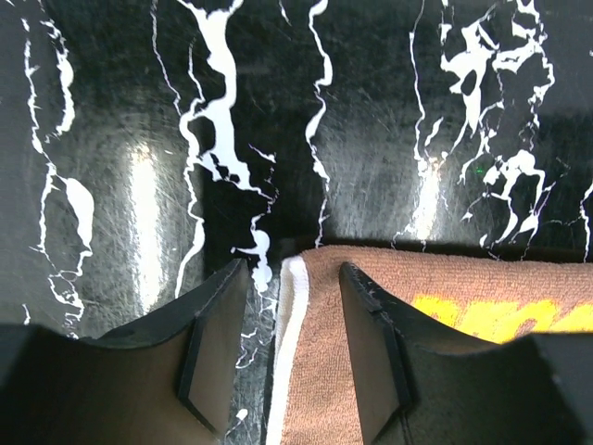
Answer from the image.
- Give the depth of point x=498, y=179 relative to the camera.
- 159mm from the camera.
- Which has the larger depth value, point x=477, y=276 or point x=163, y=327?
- Probably point x=477, y=276.
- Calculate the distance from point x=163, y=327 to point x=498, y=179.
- About 149mm, straight-line.
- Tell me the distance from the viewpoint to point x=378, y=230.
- Roughly 158mm from the viewpoint.
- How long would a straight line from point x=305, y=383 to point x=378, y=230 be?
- About 77mm apart.
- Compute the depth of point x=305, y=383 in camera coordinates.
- I'd say 164mm.
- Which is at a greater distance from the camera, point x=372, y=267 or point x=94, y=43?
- Point x=372, y=267 is deeper.
